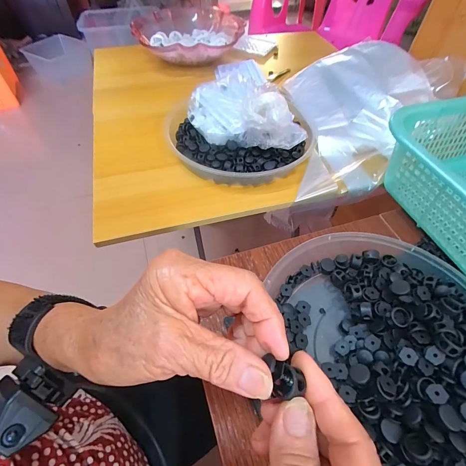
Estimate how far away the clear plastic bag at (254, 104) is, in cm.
42.5
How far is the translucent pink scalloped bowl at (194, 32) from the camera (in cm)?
66.4
